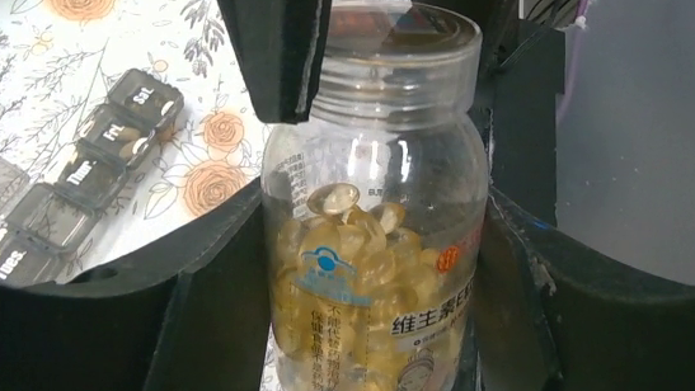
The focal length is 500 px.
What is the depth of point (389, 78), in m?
0.086
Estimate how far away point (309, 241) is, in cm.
9.8
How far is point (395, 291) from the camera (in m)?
0.098
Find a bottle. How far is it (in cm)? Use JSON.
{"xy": [375, 184], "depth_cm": 9.4}
